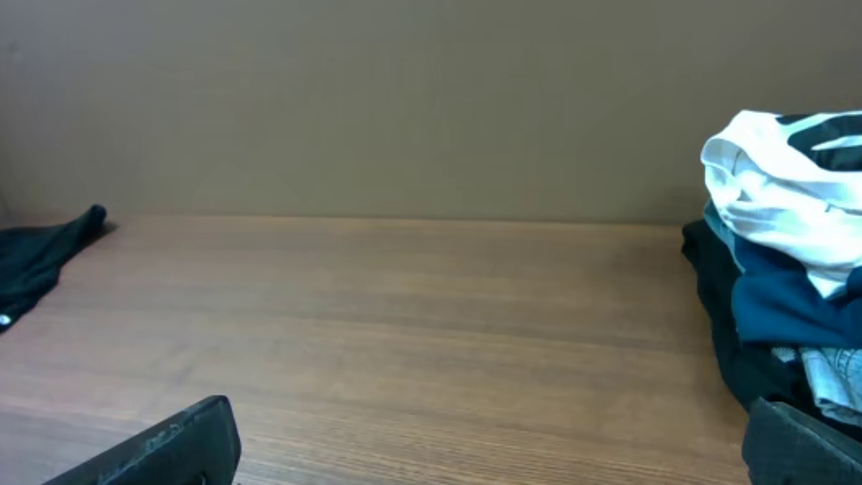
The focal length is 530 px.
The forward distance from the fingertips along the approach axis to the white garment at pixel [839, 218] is 23.4cm.
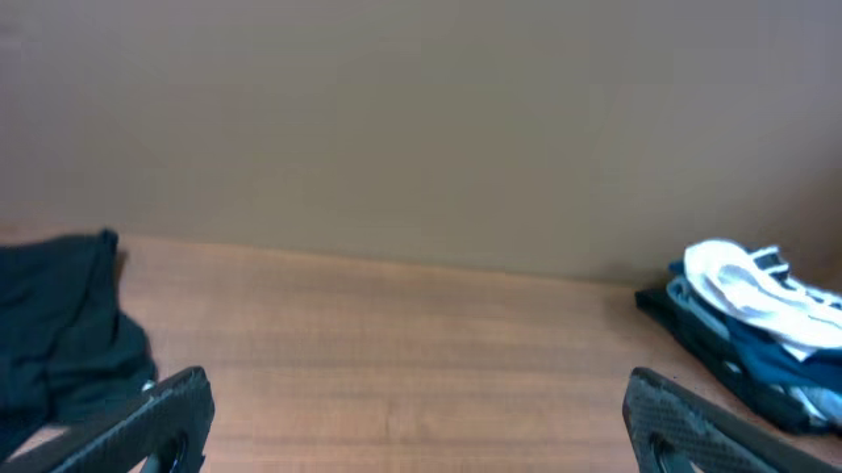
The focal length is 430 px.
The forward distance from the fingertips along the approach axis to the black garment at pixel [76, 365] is 21.4cm.
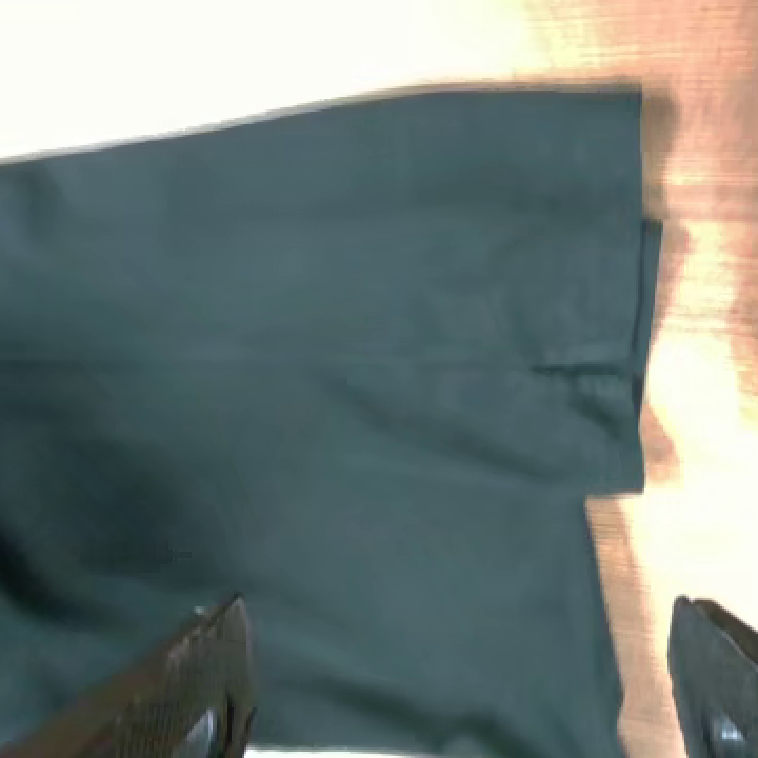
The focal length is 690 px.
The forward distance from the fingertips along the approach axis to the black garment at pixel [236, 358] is 23.3cm.
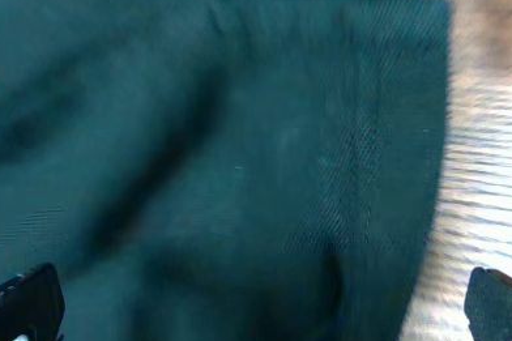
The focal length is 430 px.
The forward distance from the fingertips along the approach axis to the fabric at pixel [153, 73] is 5.5cm.
